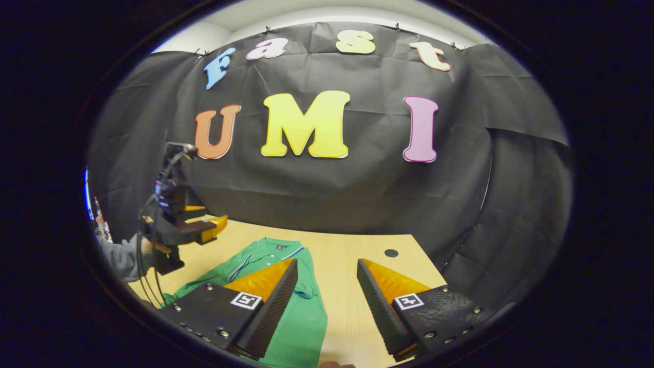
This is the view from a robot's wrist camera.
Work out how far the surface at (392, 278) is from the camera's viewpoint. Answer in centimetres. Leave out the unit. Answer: 10.0
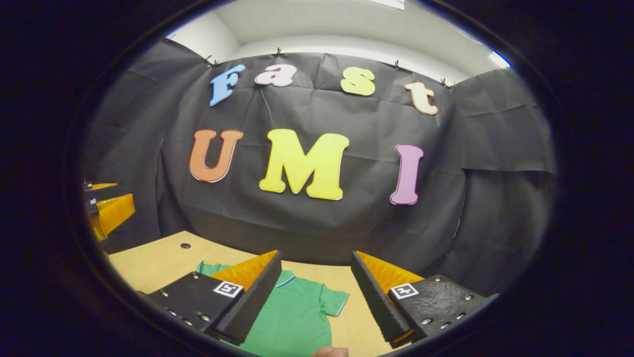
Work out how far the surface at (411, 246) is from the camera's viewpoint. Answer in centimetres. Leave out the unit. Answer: 65.0
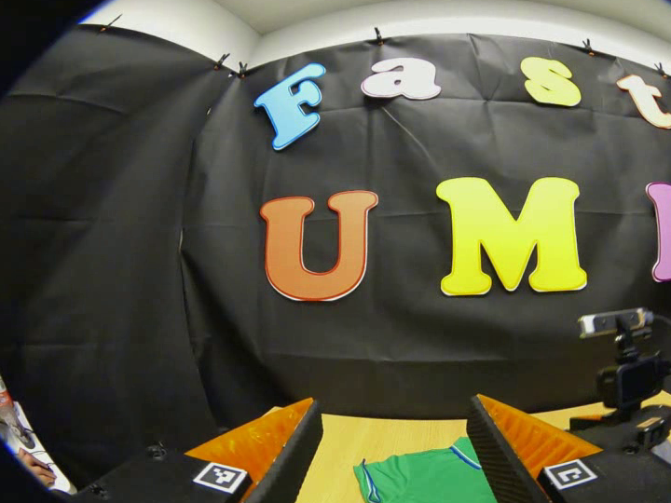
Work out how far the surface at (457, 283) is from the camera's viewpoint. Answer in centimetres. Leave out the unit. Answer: 59.1
